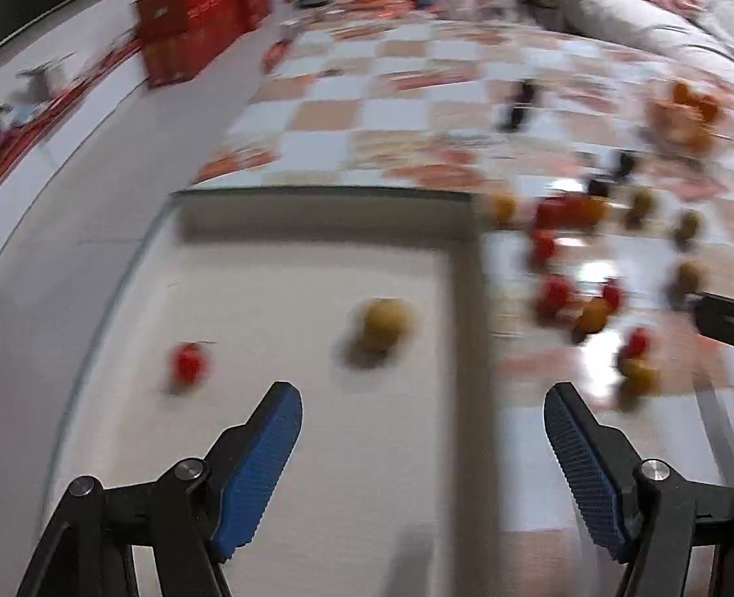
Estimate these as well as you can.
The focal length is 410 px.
farthest of pixel (138, 155) and pixel (294, 179): pixel (138, 155)
pixel (256, 291) depth: 24 cm
distance to pixel (631, 152) minus distance to pixel (431, 317): 5 cm
